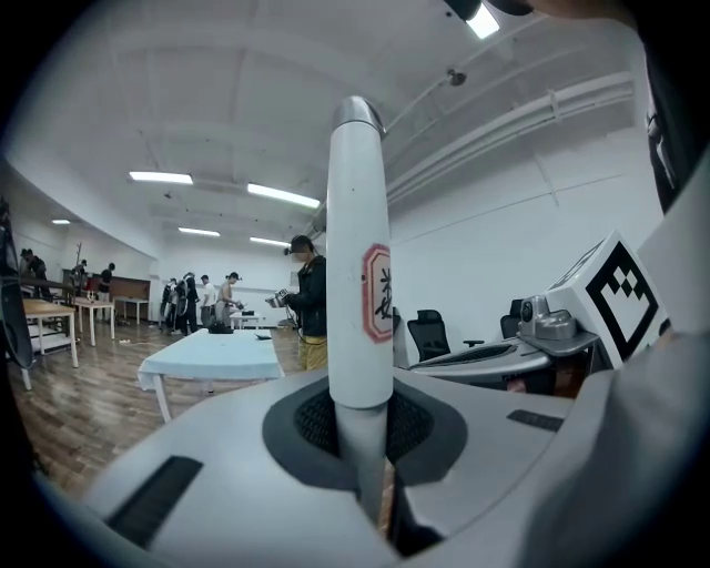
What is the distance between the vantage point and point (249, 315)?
9.801 feet

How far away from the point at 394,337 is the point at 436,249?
1574 millimetres

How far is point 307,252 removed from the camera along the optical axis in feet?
5.09

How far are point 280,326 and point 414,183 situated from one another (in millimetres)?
5893

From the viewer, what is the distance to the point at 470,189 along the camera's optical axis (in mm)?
1722

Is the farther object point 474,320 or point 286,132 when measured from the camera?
point 286,132

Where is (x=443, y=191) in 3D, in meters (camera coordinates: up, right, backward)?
(1.307, 1.234, -2.089)

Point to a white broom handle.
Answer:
(356, 279)

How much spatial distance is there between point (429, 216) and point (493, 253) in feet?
3.57

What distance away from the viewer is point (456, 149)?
1.35 metres

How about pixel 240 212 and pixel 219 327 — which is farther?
pixel 240 212

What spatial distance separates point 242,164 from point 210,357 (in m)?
3.39

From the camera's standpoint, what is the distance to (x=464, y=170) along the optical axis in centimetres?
177.6

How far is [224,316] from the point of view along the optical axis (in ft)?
8.79

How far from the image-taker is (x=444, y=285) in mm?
2054

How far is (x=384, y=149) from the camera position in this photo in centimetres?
238.9

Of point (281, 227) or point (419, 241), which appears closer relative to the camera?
point (419, 241)

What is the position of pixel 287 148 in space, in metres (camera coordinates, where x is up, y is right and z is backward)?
(2.244, -1.161, -2.244)
